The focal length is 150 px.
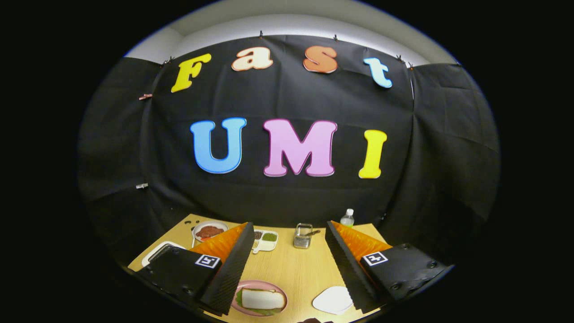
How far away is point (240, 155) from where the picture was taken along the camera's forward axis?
700 millimetres

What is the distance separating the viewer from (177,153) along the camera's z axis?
26.80 inches

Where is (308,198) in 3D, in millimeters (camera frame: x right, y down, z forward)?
(91, 186, 767)

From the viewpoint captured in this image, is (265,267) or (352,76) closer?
(265,267)

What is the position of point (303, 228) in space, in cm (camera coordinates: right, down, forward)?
(5.9, 32.3, 63.1)

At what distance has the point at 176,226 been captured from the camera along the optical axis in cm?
60.7

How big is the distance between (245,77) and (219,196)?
76.4 centimetres

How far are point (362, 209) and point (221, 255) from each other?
927mm

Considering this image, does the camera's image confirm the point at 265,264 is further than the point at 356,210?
No

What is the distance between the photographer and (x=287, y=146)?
2.275 ft

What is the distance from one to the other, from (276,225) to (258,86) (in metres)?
0.880

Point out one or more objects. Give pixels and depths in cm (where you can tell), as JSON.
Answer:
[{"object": "pink plate", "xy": [258, 283]}, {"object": "wooden table", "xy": [296, 274], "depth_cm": 41.4}]

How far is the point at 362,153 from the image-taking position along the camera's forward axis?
2.394ft

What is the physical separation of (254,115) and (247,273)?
0.798m

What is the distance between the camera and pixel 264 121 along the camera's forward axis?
0.664 meters

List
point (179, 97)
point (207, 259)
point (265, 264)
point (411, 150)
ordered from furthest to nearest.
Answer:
point (411, 150) → point (179, 97) → point (265, 264) → point (207, 259)

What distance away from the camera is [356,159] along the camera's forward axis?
2.412 feet

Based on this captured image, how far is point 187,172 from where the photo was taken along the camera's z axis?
2.337 ft
